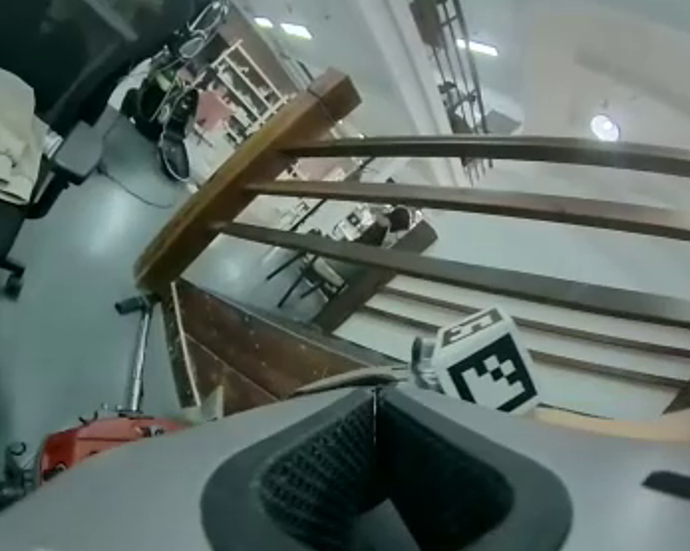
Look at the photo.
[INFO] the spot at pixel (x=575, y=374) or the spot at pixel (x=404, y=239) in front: the spot at pixel (x=575, y=374)
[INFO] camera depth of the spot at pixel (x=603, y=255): 5.6 feet
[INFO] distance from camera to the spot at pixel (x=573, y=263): 5.9 feet
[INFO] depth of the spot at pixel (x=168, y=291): 4.6 feet
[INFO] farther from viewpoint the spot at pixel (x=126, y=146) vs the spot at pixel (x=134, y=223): the spot at pixel (x=126, y=146)
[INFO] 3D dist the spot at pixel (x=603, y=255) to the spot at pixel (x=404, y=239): 5.0 feet
